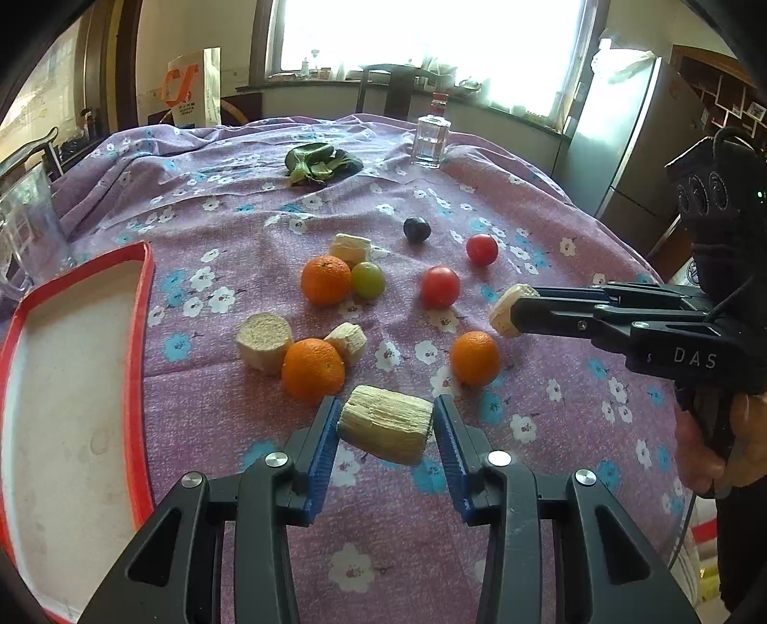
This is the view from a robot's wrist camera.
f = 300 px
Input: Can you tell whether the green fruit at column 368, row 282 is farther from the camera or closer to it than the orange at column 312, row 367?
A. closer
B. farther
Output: B. farther
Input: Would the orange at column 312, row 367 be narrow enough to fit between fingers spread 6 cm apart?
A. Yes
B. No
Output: A. Yes
